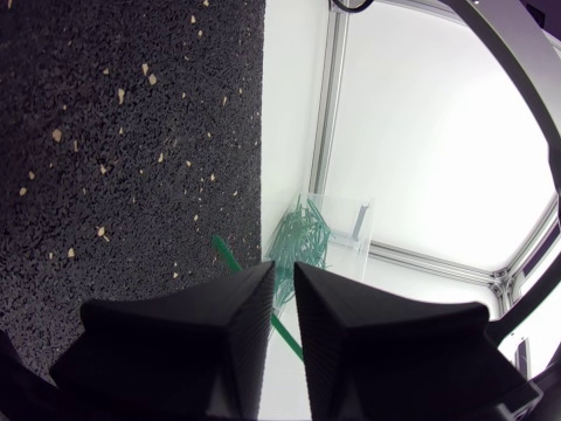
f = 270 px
1. closer to camera: point 215,123 or point 82,166? Return JSON.
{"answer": "point 82,166"}
2. How far away does point 215,268 sit from the point where this was shot, in millimetres? Return JSON.
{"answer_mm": 269}
3. So how far away from us is point 144,19 in this picture, in millimetres? Return JSON.
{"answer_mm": 94}
4. Along the viewing direction, how far away is point 90,173, in millimetres? Return JSON.
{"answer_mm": 102}
5. Say which is more distant from the camera: point 350,233 or point 476,297. Return JSON.
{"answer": "point 476,297"}
6. How long would a straight line from point 350,233 to point 215,268 be, in millimetres? Return JSON.
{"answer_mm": 295}
7. Taking depth into account, what's the distance between point 476,297 and point 82,166, in millimetres? Return JSON.
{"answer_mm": 1005}
8. Please give distance of point 144,19 from point 215,123. Answer in millimetres. Return JSON.
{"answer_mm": 106}
